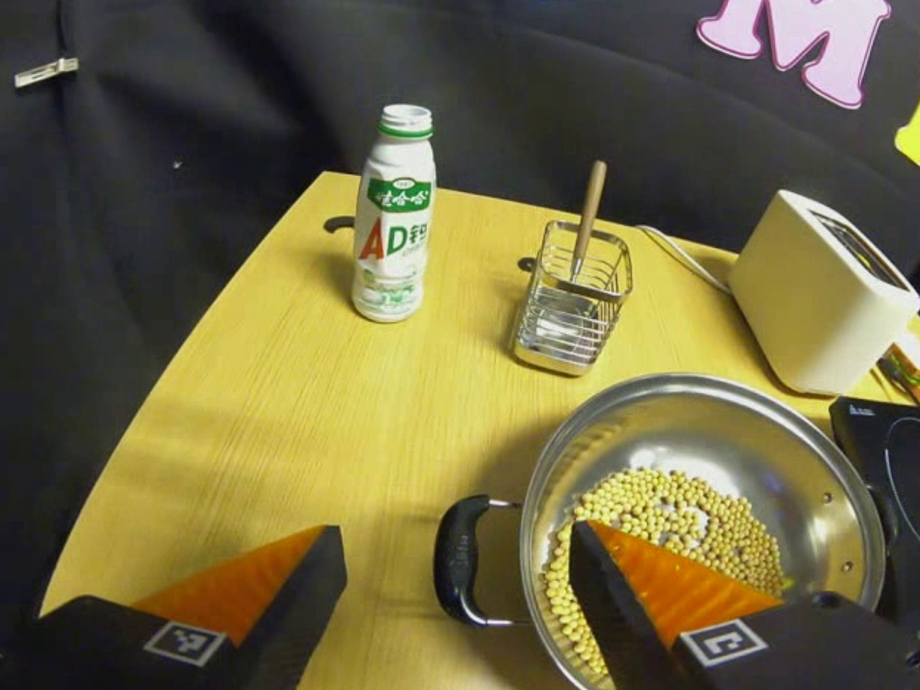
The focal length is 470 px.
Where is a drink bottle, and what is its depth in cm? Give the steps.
Location: (392, 220)
Edge pixels: (355, 208), (432, 218)
Apparent size = sqrt((432 - 355)^2 + (218 - 208)^2) = 78 px
Real size ≈ 5.8 cm
Depth = focal length * real size / apparent size = 470 * 5.8 / 78 = 34.9 cm
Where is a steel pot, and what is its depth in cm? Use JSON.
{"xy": [768, 435], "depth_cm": 29.1}
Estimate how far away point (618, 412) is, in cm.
28.5
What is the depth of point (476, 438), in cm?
32.0
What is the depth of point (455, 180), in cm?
63.6
